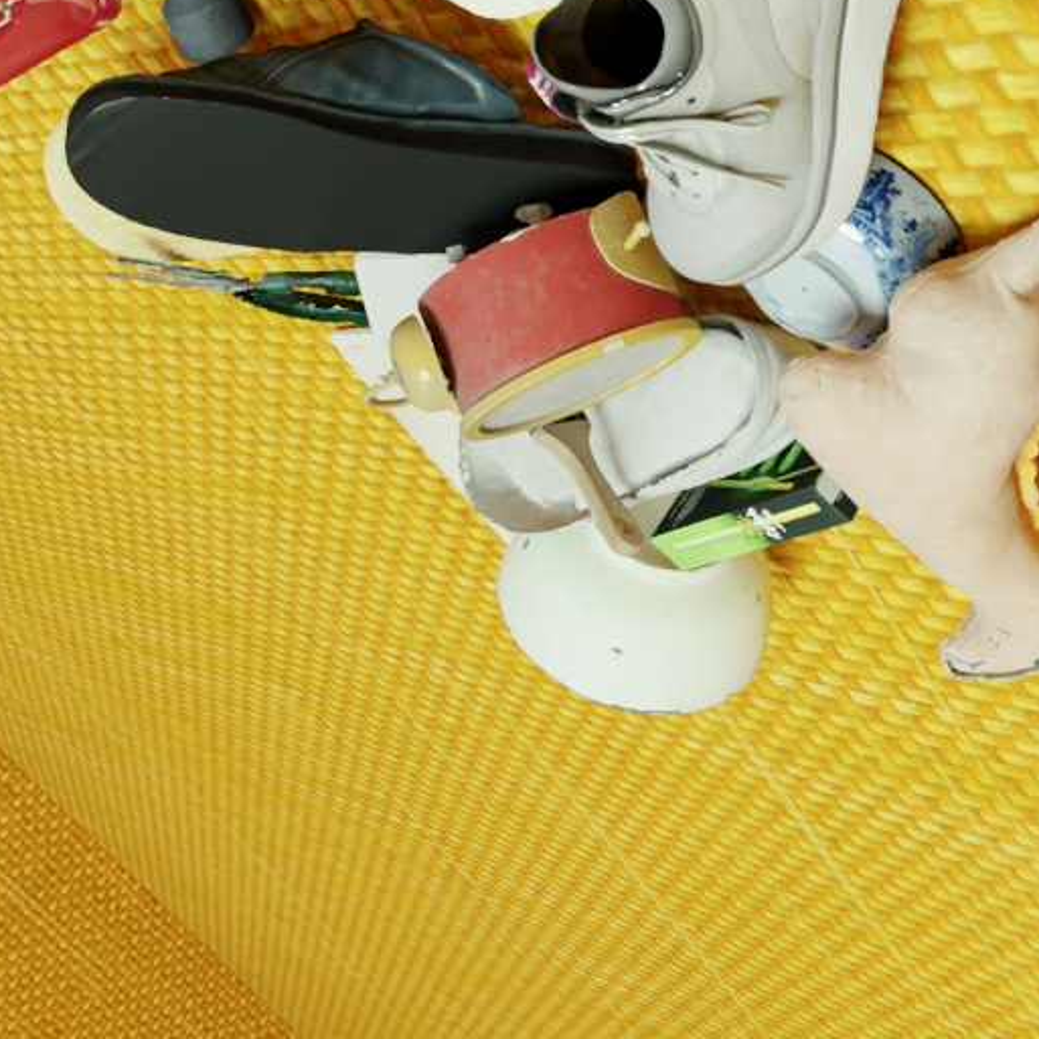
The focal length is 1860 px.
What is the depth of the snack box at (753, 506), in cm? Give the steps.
Opposite edges: (650, 541), (832, 482)
Real span across the line of sight ~ 9.4 cm
Span in the image = sqrt((832 - 650)**2 + (541 - 482)**2) = 191 px
Depth = focal length * real span / span in the image = 1860 * 9.4 / 191 = 91.5 cm
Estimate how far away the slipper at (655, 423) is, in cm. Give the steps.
Opposite edges: (475, 509), (808, 348)
Real span across the line of sight ~ 18.8 cm
Span in the image = sqrt((808 - 475)**2 + (509 - 348)**2) = 370 px
Depth = focal length * real span / span in the image = 1860 * 18.8 / 370 = 94.5 cm
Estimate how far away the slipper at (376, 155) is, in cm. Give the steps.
Opposite edges: (43, 173), (636, 162)
Real span across the line of sight ~ 26.5 cm
Span in the image = sqrt((636 - 43)**2 + (173 - 162)**2) = 593 px
Depth = focal length * real span / span in the image = 1860 * 26.5 / 593 = 83.1 cm
